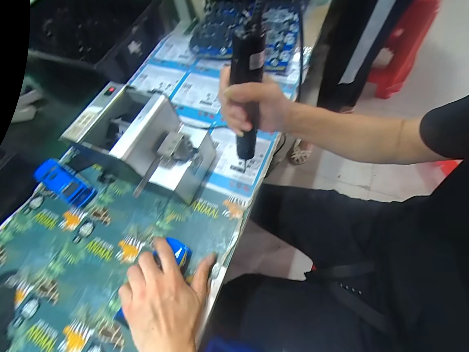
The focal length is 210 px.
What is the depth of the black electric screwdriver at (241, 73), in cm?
29.6
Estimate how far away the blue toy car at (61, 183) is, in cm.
40.8
